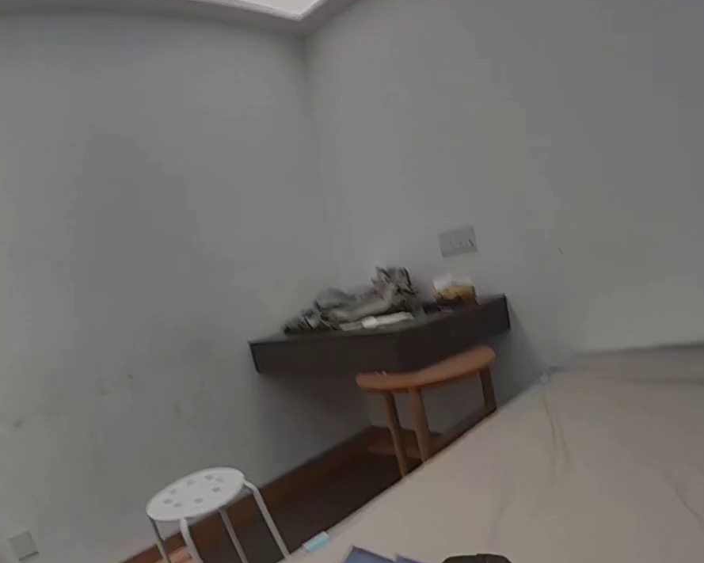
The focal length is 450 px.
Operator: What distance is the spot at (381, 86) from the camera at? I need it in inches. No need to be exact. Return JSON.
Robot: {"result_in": 79}
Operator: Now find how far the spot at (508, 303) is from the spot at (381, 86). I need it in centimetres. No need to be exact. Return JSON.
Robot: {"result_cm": 117}
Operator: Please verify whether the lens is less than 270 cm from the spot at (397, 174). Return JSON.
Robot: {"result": true}
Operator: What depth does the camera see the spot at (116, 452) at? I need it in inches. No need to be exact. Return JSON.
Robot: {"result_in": 61}
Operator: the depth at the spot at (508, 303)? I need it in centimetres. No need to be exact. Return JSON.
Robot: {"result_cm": 168}
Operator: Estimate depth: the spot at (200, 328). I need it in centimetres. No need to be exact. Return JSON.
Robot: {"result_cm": 187}
